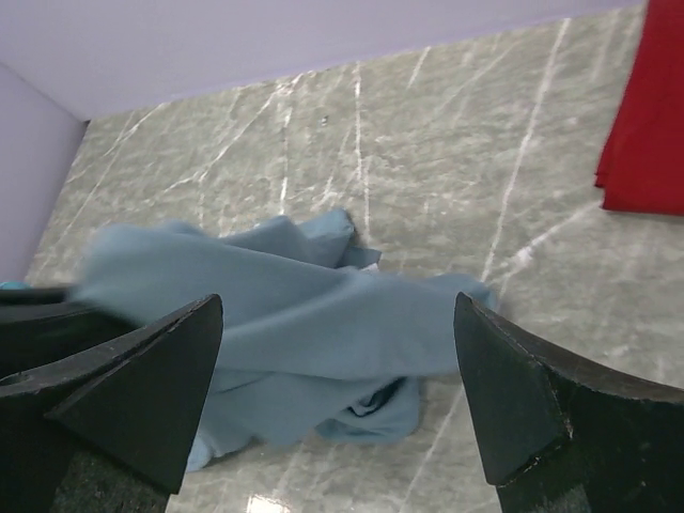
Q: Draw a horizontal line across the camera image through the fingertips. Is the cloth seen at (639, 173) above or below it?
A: above
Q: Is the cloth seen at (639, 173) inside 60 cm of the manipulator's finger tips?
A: yes
